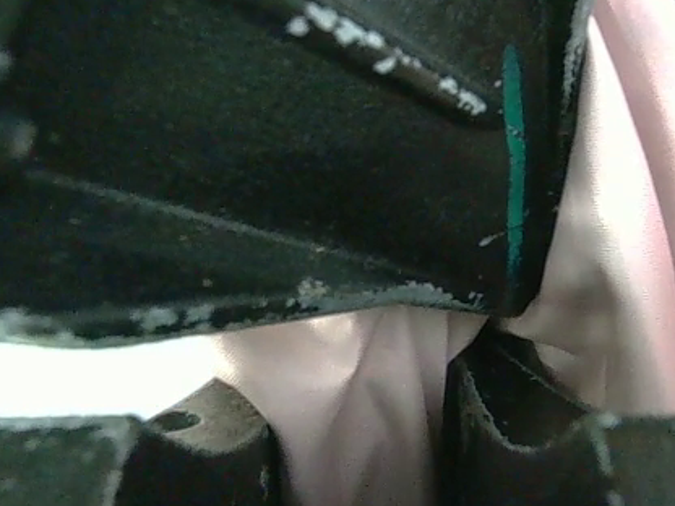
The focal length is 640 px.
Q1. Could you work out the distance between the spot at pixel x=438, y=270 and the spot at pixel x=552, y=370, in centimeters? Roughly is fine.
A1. 3cm

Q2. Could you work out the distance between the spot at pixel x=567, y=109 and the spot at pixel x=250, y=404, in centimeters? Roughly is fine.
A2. 5cm

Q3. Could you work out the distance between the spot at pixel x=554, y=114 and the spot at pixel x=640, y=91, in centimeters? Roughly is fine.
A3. 3cm

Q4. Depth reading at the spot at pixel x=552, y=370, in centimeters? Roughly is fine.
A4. 9cm

